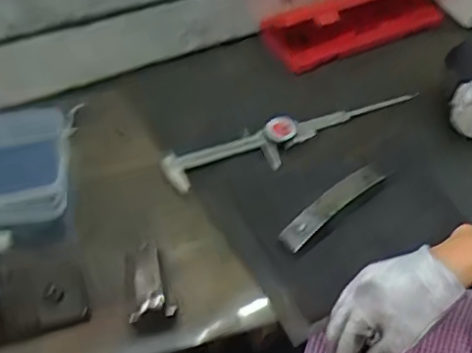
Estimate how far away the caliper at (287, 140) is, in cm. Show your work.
Endpoints: (167, 179), (416, 95)
True size ≈ 31.2 cm
Size in the image = √((416 - 167)² + (179 - 95)²) = 263 px
Focal length ≈ 580 px
Distance from the camera = focal length × true size / size in the image = 580 × 31.2 / 263 = 68.8 cm
